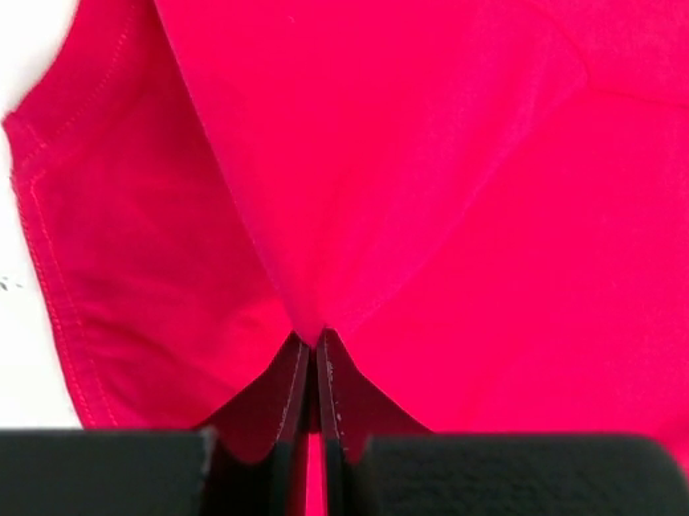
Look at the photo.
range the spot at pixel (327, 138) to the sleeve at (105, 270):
10.2cm.
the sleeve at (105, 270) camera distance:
19.9cm.
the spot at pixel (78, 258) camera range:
19.5cm.
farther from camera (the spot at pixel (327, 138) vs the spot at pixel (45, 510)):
The spot at pixel (327, 138).
